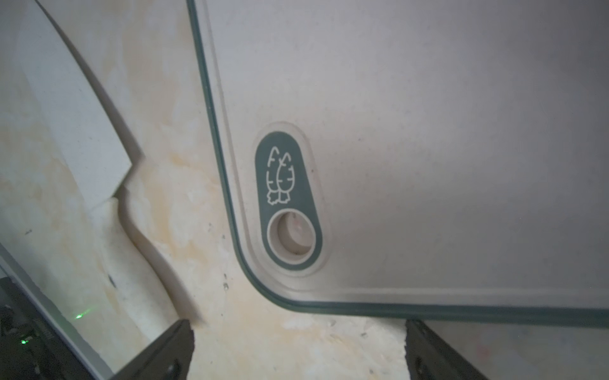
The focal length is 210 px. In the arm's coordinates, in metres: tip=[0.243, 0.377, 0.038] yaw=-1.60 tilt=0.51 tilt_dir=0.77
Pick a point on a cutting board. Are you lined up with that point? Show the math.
Cutting board: pixel (411, 132)
Where the gripper would land: (315, 293)
Gap right in the image: about 0.040 m
Gap up in the image: about 0.075 m
Image right, in the arm's axes = (cos(yaw), sin(yaw)) = (cos(-1.60), sin(-1.60)) = (-0.029, -1.000)
Image up, in the arm's axes = (-sin(yaw), cos(yaw)) = (1.000, -0.029)
Move = gap right * image right + gap up * image up = 0.040 * (-0.029, -1.000) + 0.075 * (1.000, -0.029) = (0.074, -0.042) m
Goal = tip + move = (0.243, 0.377) + (0.074, -0.042) = (0.317, 0.335) m
Distance to move = sqrt(0.074^2 + (-0.042)^2) = 0.085 m
Lined up (within 0.02 m)? 0.085 >= 0.02, so no
